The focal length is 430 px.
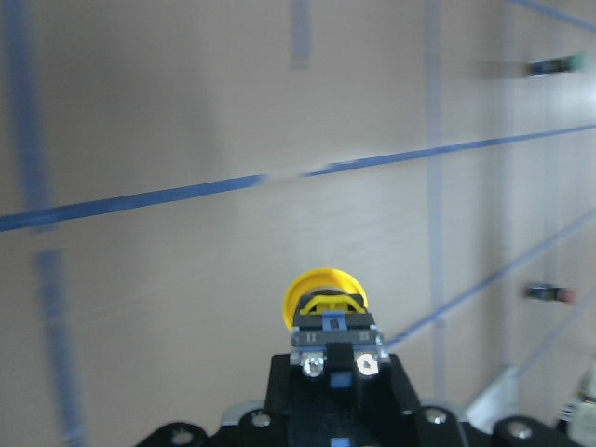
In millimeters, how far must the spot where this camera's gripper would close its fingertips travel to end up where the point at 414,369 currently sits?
502

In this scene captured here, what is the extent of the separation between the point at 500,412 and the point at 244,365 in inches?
25.21

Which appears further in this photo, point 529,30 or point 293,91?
point 529,30

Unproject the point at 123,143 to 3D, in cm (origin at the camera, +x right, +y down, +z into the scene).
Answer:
(-13.2, -6.1, 32.1)

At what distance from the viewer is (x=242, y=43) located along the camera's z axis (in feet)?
1.26

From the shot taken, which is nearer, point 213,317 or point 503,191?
point 213,317

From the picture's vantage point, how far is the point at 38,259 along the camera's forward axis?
288mm

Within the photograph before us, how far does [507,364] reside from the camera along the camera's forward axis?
84.7cm

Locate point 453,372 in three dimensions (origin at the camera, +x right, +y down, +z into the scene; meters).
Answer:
(0.247, 0.236, 0.695)

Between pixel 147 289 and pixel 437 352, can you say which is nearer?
pixel 147 289

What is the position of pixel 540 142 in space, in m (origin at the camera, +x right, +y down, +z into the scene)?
(0.494, -0.171, 0.887)

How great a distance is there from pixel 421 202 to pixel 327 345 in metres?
0.49

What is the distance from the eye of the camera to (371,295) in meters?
0.54

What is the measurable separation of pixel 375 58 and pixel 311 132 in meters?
0.14

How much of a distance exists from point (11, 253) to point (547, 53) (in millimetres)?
982

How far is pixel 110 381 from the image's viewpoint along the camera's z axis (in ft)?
1.06

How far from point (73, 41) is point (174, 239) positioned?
0.520 ft

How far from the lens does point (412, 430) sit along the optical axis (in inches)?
4.27

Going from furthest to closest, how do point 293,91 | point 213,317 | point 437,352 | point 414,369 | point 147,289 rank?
point 437,352, point 414,369, point 293,91, point 213,317, point 147,289

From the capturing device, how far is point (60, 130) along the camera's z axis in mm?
292

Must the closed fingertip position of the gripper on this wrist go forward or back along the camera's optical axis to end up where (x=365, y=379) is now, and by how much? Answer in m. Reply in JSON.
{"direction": "back", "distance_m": 0.030}

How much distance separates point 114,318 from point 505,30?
756 millimetres

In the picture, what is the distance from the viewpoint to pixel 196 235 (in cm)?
36.7

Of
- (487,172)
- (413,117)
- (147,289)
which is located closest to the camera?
(147,289)

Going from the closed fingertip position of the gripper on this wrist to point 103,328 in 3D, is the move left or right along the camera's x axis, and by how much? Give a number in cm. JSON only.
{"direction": "left", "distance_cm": 15.8}

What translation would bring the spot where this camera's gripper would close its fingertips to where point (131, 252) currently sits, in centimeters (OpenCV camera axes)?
(-14.2, -3.6, 17.0)

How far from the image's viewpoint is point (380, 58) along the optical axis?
0.52m
